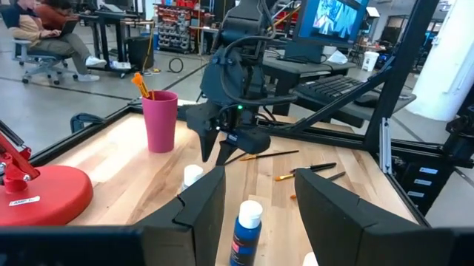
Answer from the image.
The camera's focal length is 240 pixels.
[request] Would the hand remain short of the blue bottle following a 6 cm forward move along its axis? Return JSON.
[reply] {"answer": true}
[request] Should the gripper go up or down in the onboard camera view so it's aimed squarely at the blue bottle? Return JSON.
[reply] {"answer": "down"}
